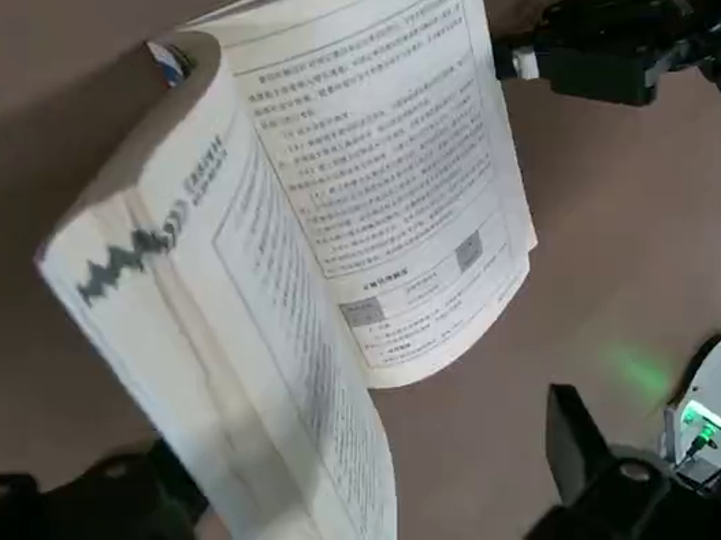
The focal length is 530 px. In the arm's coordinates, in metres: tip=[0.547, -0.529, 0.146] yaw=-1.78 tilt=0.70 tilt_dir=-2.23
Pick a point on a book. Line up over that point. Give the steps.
Book: pixel (272, 293)
Spot straight below the gripper: (304, 299)
Offset right in the picture ~ -0.018 m
Offset up in the picture ~ 0.020 m
Picture right, in the arm's axes = (cos(yaw), sin(yaw)) = (cos(-1.78), sin(-1.78)) = (-0.208, -0.978)
Picture up, in the arm's axes = (-sin(yaw), cos(yaw)) = (0.978, -0.208)
Move = offset right * picture right + offset up * picture up = -0.018 * (-0.208, -0.978) + 0.020 * (0.978, -0.208) = (0.023, 0.013) m
New position = tip + move = (0.547, -0.529) + (0.023, 0.013) = (0.570, -0.516) m
Distance to move = sqrt(0.023**2 + 0.013**2) = 0.026 m
Lined up before moving (within 0.02 m)? 0.026 >= 0.02, so no
